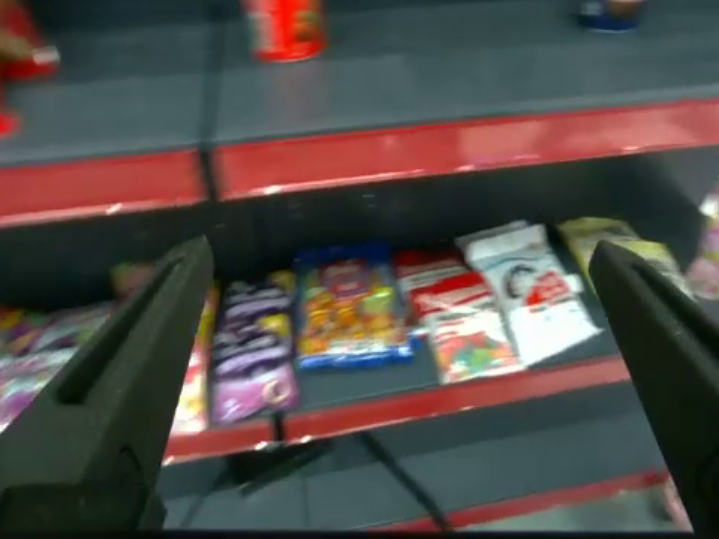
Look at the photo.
Distance of the surface at (63, 153) relative to the surface at (108, 147)? No need to be exact. -> 33 mm
The surface at (108, 147) further away than the surface at (360, 60)? True or false? -> false
From where this photo was taken, how far away is the surface at (492, 47)? No need to be exact. -> 509 mm
What's the z-distance of the surface at (492, 330) from the camera? No need to be exact. -> 721 mm
Give the 3D distance separating the surface at (492, 47) and the surface at (542, 60). No need to be exact. -> 59 mm
